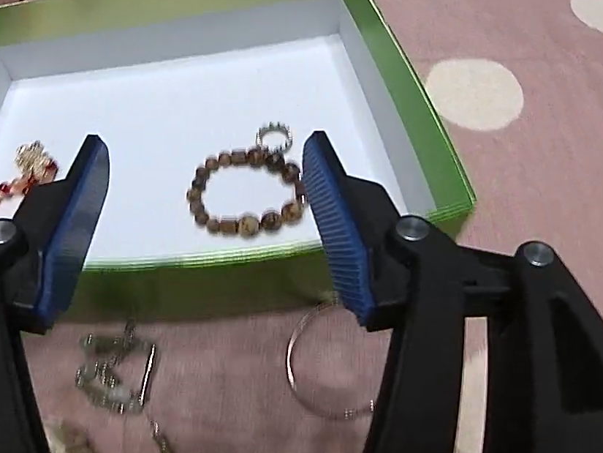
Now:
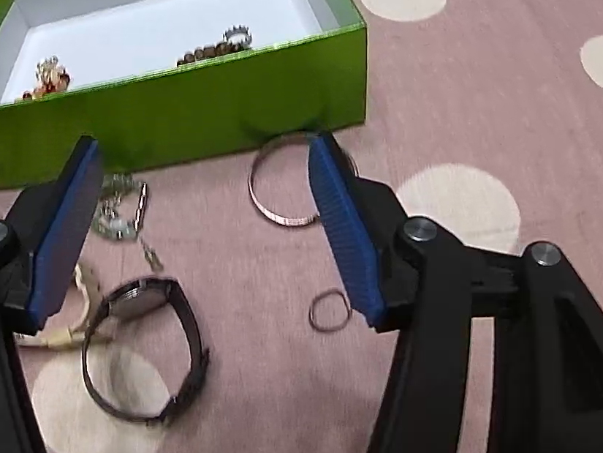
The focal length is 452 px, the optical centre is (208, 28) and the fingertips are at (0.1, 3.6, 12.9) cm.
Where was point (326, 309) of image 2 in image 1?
out of view
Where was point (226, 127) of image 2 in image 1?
[262, 283]
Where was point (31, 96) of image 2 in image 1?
[9, 190]
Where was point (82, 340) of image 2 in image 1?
out of view
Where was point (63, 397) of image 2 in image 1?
out of view
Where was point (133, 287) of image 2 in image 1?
out of view
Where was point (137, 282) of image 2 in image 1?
out of view
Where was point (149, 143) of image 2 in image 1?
[159, 290]
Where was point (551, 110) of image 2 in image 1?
out of view
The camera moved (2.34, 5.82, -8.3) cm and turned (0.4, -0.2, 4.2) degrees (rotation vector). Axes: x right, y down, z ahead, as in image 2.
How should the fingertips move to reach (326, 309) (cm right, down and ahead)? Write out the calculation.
In image 1: out of view, so can't triangulate
Estimated depth ≈ 17.4 cm
Right of the camera ≈ 5.4 cm
Down from the camera ≈ 13.0 cm
Offset = (right, down, depth) − fingertips = (5.4, 13.0, 17.4) − (0.1, 3.6, 12.9) = (5.3, 9.4, 4.5) cm
Is that point where the fingertips would close? no
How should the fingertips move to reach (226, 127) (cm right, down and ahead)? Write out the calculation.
In image 1: (262, 283)
Lens distortion: too large to triangulate
Estimated depth ≈ 24.7 cm
Right of the camera = (x − centre x) × depth / focal length = (226 − 208) × 24.7 / 452 = 1.0 cm
Down from the camera = (y − centre y) × depth / focal length = (127 − 28) × 24.7 / 452 = 5.4 cm
Offset = (right, down, depth) − fingertips = (1.0, 5.4, 24.7) − (0.1, 3.6, 12.9) = (0.9, 1.8, 11.8) cm
Is that point where the fingertips would close? no
